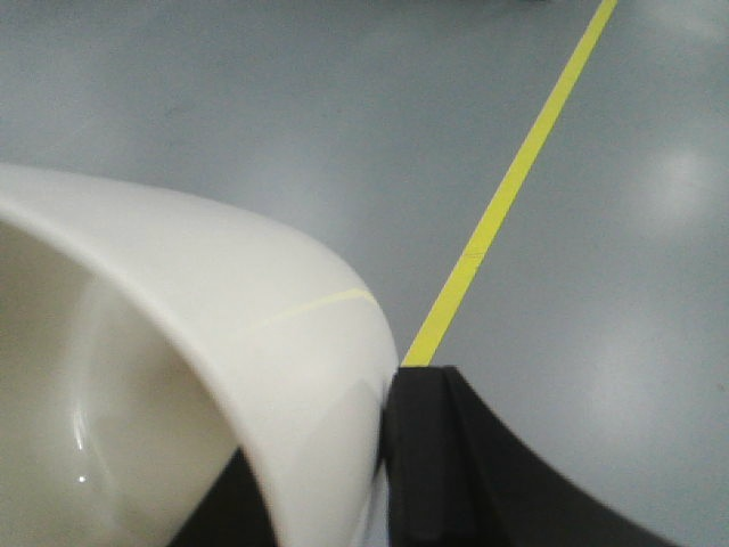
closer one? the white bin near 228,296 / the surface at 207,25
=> In the depth comparison of the white bin near 228,296 and the surface at 207,25, the closer one is the white bin near 228,296.
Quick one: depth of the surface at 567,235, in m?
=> Measured from the camera, the surface at 567,235 is 1.452 m away.
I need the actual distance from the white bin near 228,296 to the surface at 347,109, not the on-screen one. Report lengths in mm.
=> In the real scene, the white bin near 228,296 and the surface at 347,109 are separated by 1768 mm, point to point.
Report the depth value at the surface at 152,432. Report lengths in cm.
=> The depth of the surface at 152,432 is 16.0 cm.
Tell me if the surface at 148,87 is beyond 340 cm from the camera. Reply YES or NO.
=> NO.
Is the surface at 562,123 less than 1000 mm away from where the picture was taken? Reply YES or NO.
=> NO.
